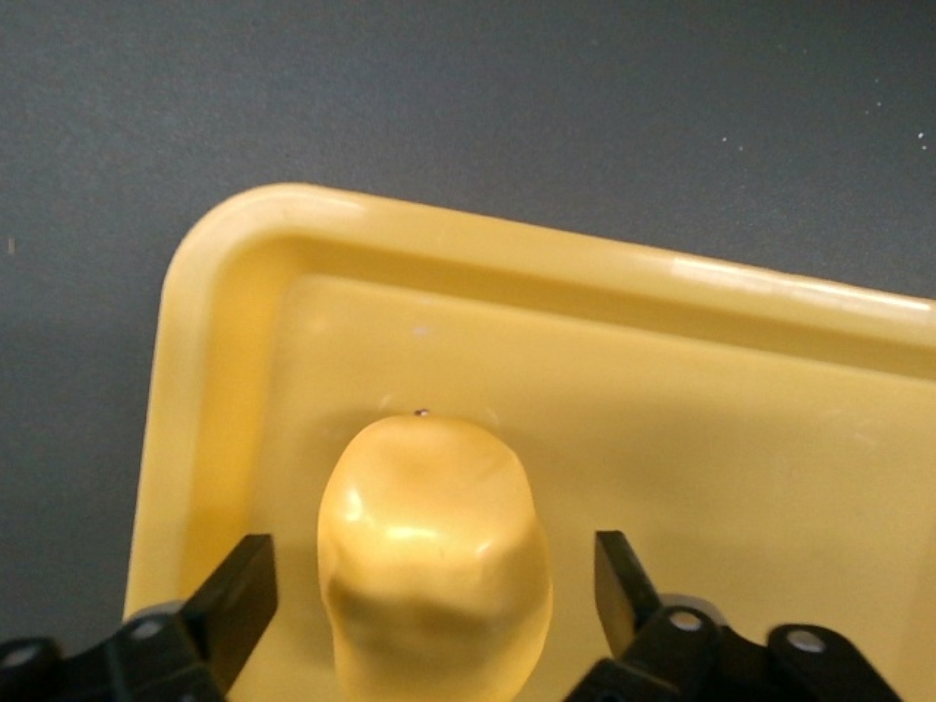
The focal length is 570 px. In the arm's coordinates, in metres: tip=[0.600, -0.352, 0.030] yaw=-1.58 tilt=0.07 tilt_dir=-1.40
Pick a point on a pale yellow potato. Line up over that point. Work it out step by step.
Pale yellow potato: at (435, 562)
Spot straight below the gripper: (436, 571)
Offset right in the picture ≈ -0.001 m
Offset up in the picture ≈ 0.011 m
Picture right, in the arm's axes = (cos(yaw), sin(yaw)) = (cos(-1.58), sin(-1.58)) = (-0.009, -1.000)
Picture up, in the arm's axes = (-sin(yaw), cos(yaw)) = (1.000, -0.009)
Move = offset right × picture right + offset up × picture up = -0.001 × (-0.009, -1.000) + 0.011 × (1.000, -0.009) = (0.011, 0.001) m
New position = tip + move = (0.600, -0.352) + (0.011, 0.001) = (0.611, -0.351) m
Distance to move = √(0.011² + 0.001²) = 0.011 m
Lined up before moving (within 0.02 m)? 0.011 < 0.02, so yes
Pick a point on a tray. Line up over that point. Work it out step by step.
Tray: at (439, 236)
Spot straight below the gripper: (436, 571)
Offset right in the picture ≈ 0.002 m
Offset up in the picture ≈ 0.098 m
Picture right, in the arm's axes = (cos(yaw), sin(yaw)) = (cos(-1.58), sin(-1.58)) = (-0.009, -1.000)
Picture up, in the arm's axes = (-sin(yaw), cos(yaw)) = (1.000, -0.009)
Move = offset right × picture right + offset up × picture up = 0.002 × (-0.009, -1.000) + 0.098 × (1.000, -0.009) = (0.098, -0.003) m
New position = tip + move = (0.600, -0.352) + (0.098, -0.003) = (0.698, -0.355) m
Distance to move = √(0.098² + (-0.003)²) = 0.098 m
Lined up before moving (within 0.02 m)? 0.098 ≥ 0.02, so no
